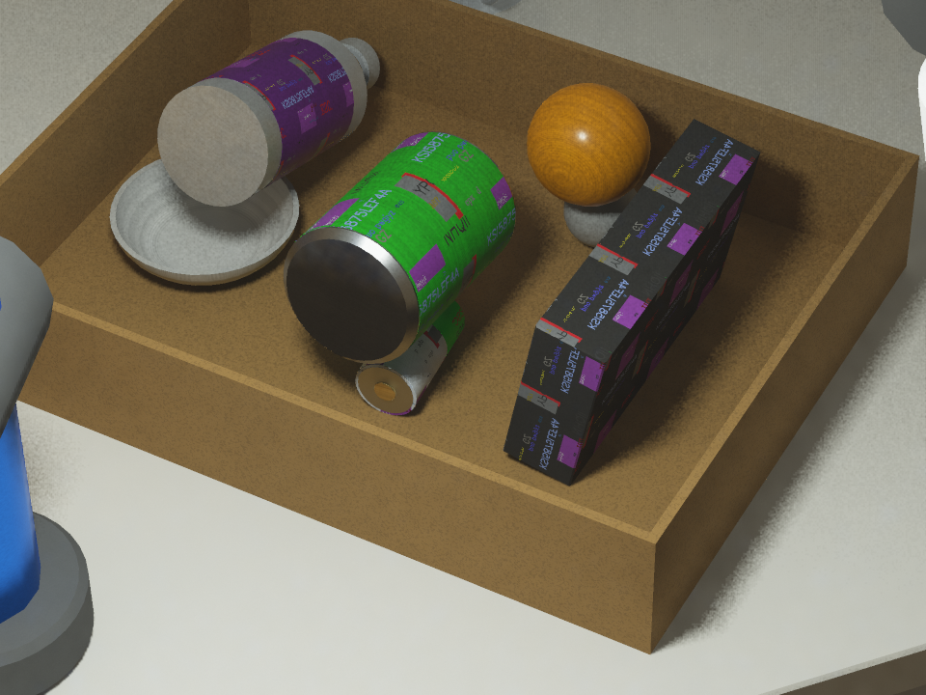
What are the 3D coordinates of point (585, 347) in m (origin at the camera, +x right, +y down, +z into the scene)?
(0.056, 0.000, 1.458)

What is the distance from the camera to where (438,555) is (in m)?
1.484

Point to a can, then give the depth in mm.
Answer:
(399, 247), 1485 mm

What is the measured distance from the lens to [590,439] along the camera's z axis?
1515 mm

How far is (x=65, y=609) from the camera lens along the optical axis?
1.428m

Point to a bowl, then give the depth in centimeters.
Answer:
(199, 230), 165.5 centimeters

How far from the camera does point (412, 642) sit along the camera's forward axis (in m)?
1.458

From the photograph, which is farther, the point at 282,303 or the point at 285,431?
the point at 282,303

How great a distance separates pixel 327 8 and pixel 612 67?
0.175 metres

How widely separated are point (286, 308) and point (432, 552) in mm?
192

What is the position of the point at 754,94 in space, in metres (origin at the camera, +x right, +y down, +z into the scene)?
(0.161, -0.140, 1.742)

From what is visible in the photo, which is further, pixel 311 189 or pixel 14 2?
pixel 14 2

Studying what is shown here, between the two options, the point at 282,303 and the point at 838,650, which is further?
the point at 282,303

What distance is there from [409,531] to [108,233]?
0.280 meters

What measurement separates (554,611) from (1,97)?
1.590ft

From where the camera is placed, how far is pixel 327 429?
1465mm

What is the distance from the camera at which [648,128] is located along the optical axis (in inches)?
65.46

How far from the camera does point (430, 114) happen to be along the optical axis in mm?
1728

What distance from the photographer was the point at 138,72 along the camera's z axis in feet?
5.469
